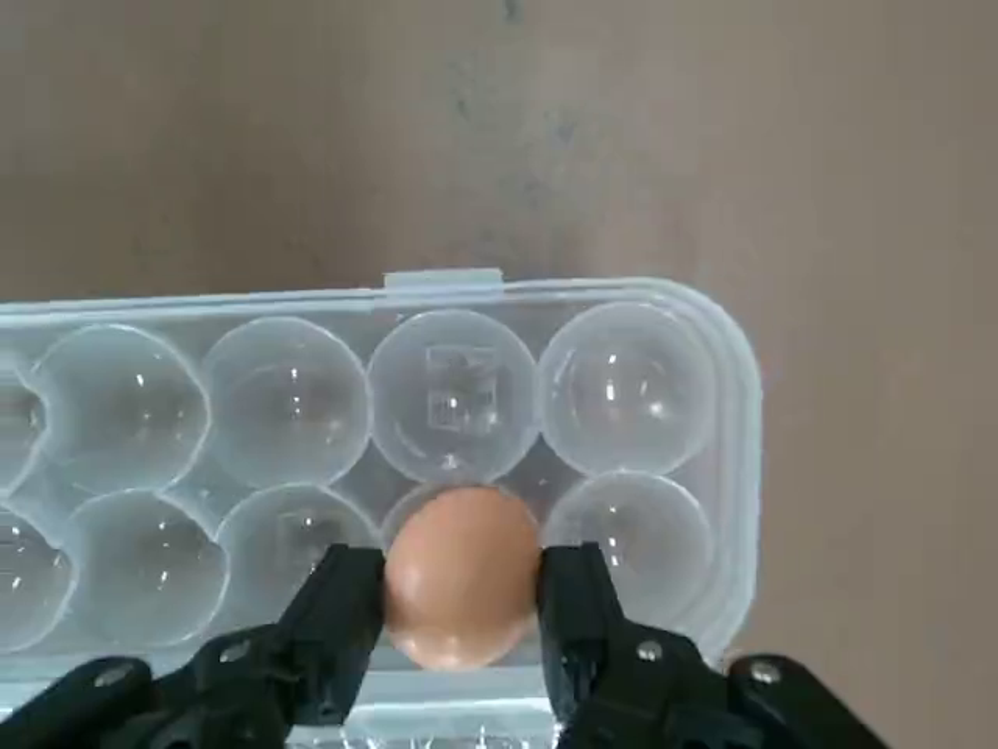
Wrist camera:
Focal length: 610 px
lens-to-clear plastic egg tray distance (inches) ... 6.9
